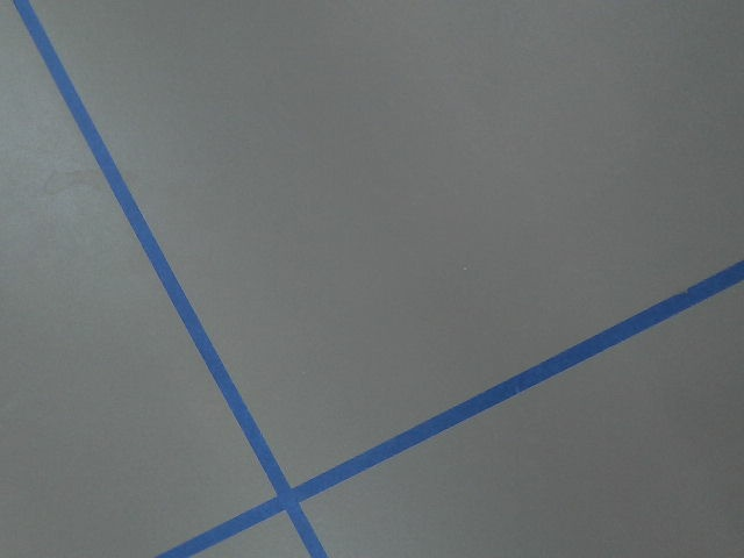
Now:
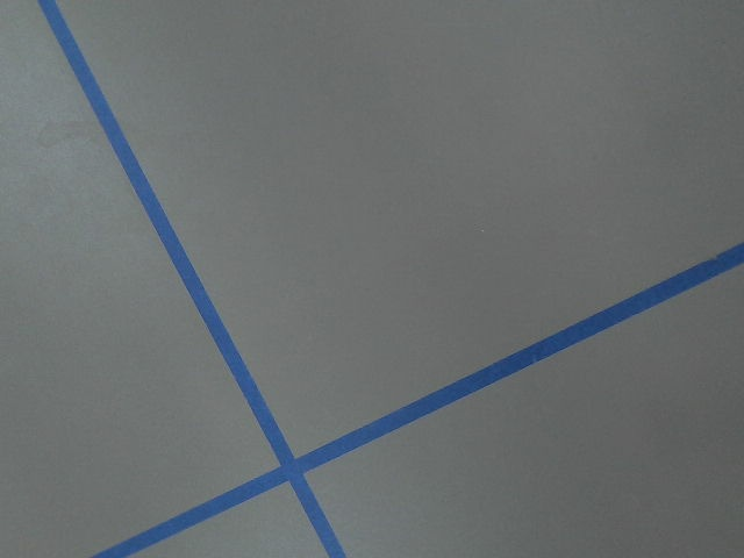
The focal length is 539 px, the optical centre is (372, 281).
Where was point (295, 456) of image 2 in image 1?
[292, 485]
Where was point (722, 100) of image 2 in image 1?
[686, 143]
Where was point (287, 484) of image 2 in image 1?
[284, 513]
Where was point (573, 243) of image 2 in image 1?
[551, 279]
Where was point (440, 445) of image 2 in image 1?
[430, 473]
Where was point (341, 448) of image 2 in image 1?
[335, 477]
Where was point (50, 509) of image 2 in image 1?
[55, 542]
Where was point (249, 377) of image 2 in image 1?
[246, 410]
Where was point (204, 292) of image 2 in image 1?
[202, 330]
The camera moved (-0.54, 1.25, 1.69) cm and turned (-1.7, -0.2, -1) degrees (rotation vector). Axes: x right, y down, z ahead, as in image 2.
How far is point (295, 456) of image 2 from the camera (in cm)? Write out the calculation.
Match in image 1: (292, 485)
Lens distortion: small
With the camera's turn undone = (292, 485) rotated by (1.7, 0.2, 1) degrees = (291, 465)
Parallax in y = 465 − 456 = 9 px, too small to triangulate
Estimated depth ≈ 33.0 cm
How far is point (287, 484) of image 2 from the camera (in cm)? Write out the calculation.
Match in image 1: (284, 513)
Lens distortion: small
With the camera's turn undone = (284, 513) rotated by (1.7, 0.2, 1) degrees = (283, 493)
Parallax in y = 493 − 484 = 9 px, too small to triangulate
Estimated depth ≈ 33.2 cm
